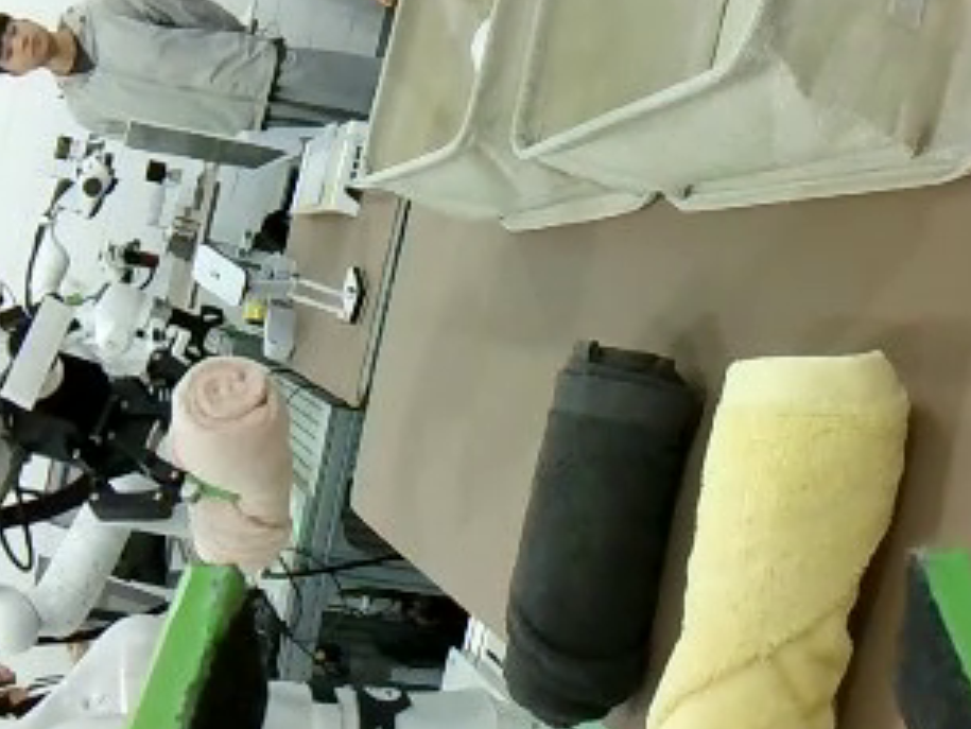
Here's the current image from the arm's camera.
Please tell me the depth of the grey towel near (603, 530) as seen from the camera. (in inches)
It's about 23.4in away.

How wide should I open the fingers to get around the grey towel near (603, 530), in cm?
Maybe 8.0cm.

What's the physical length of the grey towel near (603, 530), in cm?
That's around 21.3cm.

